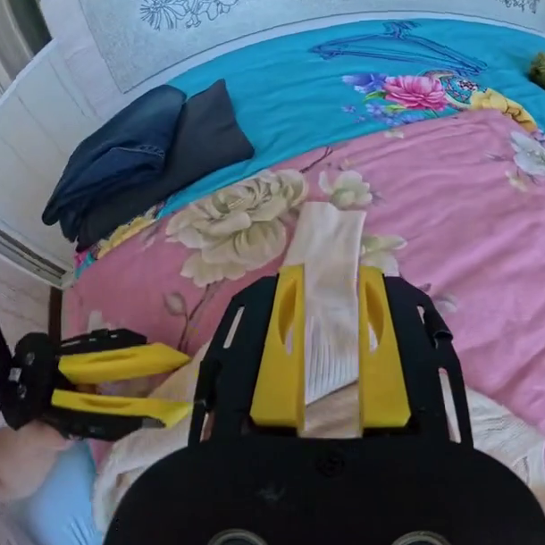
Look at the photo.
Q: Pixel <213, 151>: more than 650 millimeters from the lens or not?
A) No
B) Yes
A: A
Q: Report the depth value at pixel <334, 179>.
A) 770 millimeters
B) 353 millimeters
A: B
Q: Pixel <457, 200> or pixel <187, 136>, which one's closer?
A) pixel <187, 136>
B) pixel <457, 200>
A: B
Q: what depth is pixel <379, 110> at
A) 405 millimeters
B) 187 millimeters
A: A
